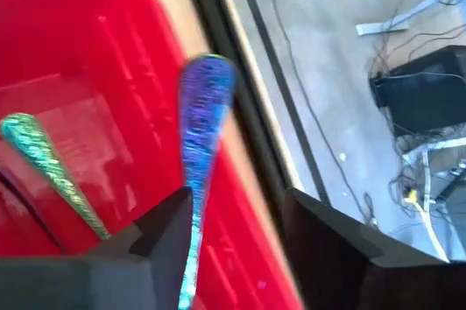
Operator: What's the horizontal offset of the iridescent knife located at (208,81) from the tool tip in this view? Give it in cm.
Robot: left by 1.2 cm
